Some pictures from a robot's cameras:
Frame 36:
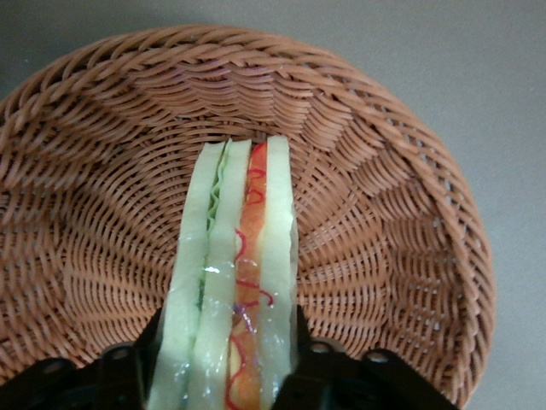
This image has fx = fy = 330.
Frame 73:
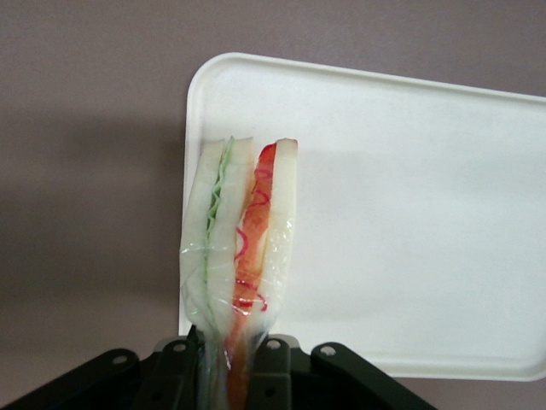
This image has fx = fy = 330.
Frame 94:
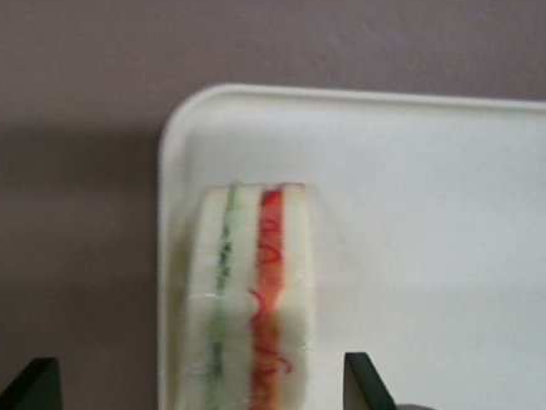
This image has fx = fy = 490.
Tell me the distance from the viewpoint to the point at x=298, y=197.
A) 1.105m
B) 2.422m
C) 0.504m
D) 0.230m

D

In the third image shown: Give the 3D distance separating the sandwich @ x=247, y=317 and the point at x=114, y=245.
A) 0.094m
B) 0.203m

A

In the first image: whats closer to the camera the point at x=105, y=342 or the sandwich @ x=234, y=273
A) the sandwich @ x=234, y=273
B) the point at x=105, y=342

A

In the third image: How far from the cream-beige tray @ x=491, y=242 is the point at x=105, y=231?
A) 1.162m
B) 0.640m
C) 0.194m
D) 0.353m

C

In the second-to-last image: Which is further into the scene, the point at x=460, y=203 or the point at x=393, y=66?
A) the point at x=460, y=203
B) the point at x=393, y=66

A

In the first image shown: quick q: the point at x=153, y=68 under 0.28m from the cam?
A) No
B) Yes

B

